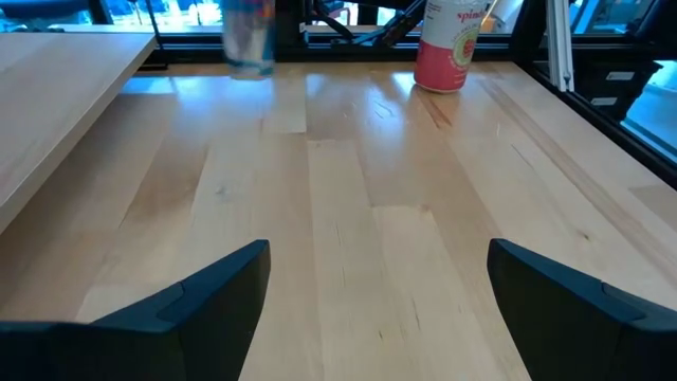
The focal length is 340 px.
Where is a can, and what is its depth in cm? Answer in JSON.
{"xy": [455, 16], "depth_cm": 36.4}
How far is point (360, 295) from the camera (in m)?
0.213
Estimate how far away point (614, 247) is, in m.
0.252
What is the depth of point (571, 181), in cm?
30.9
